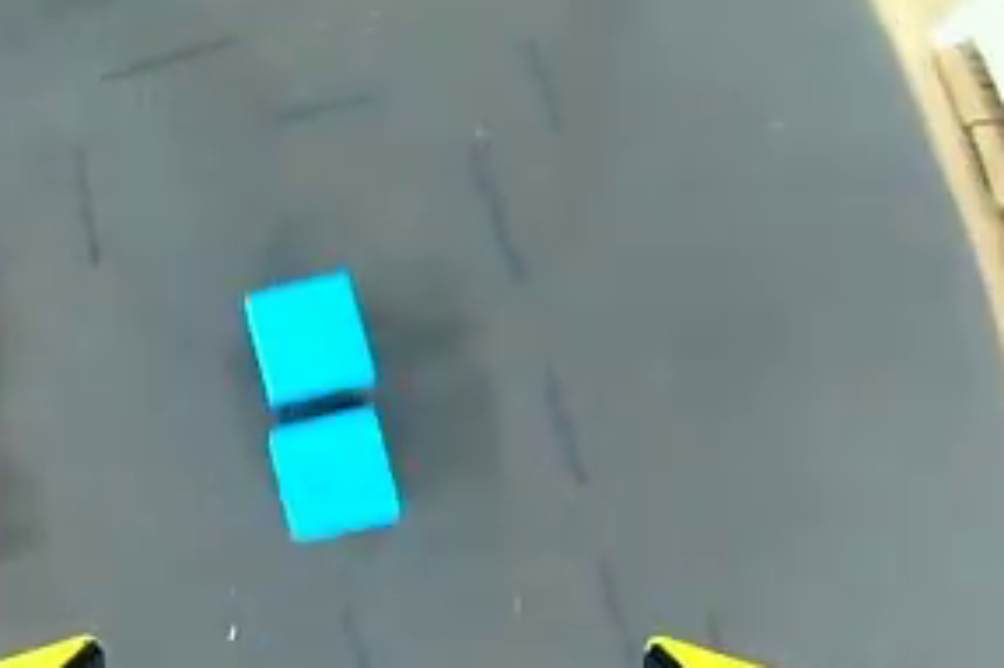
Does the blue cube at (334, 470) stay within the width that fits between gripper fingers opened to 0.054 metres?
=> yes
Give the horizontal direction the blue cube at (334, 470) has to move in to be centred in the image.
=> right
